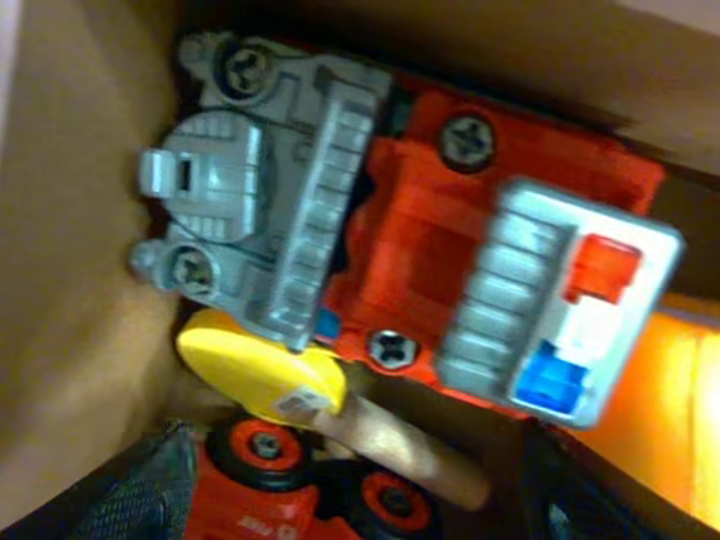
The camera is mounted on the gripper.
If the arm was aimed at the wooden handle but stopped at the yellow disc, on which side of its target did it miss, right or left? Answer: left
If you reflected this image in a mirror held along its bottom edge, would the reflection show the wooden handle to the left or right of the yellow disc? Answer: right
